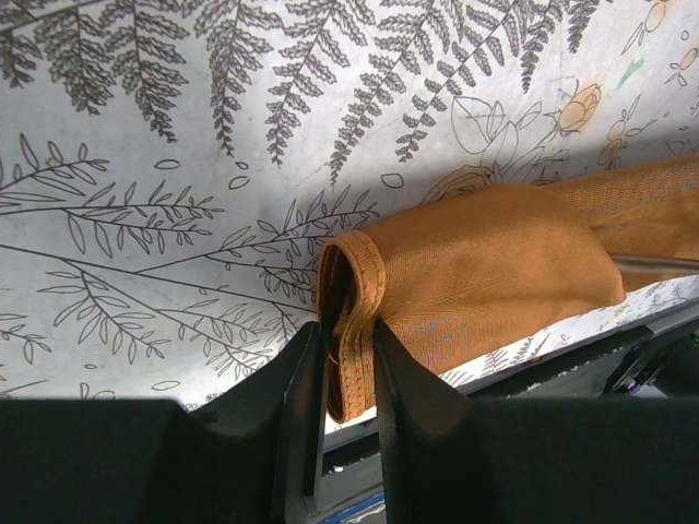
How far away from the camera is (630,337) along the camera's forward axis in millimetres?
399

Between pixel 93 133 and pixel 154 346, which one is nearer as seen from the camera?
pixel 93 133

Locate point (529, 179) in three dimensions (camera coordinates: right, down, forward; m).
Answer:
(0.066, -0.030, 0.171)

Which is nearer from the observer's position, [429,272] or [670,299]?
[429,272]

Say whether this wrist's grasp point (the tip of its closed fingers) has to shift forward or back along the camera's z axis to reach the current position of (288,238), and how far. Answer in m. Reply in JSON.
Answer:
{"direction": "back", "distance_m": 0.020}

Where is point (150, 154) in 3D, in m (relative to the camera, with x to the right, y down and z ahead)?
(-0.041, -0.022, 0.096)

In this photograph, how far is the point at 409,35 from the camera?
0.359 feet

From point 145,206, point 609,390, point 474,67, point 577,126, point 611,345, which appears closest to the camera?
point 145,206

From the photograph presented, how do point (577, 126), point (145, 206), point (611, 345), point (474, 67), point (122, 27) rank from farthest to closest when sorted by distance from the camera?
point (611, 345) > point (577, 126) > point (474, 67) > point (145, 206) > point (122, 27)

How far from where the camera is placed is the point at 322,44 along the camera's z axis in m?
0.100

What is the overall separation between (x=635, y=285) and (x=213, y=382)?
0.212 meters

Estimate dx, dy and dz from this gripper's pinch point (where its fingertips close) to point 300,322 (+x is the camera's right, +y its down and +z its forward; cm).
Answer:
(-1.5, -0.1, 0.4)

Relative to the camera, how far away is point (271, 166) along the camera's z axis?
0.112 m

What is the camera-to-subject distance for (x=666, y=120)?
197 millimetres

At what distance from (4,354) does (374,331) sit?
0.091 meters

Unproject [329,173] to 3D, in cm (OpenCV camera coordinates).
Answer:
(-0.5, -2.3, 12.2)

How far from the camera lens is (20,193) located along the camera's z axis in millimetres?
88

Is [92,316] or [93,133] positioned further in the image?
[92,316]

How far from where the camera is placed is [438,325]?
6.23 inches

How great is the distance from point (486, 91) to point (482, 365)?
16.5cm

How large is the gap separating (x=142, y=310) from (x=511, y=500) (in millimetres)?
108

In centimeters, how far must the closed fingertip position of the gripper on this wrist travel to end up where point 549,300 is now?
8.8

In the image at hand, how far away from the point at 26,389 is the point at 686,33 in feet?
0.771

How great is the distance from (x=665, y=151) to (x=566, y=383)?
215mm

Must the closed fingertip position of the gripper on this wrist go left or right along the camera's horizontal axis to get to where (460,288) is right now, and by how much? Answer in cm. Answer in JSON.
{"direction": "right", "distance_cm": 3.6}

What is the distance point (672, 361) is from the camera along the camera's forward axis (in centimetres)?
45.3

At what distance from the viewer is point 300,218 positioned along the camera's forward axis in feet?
0.416
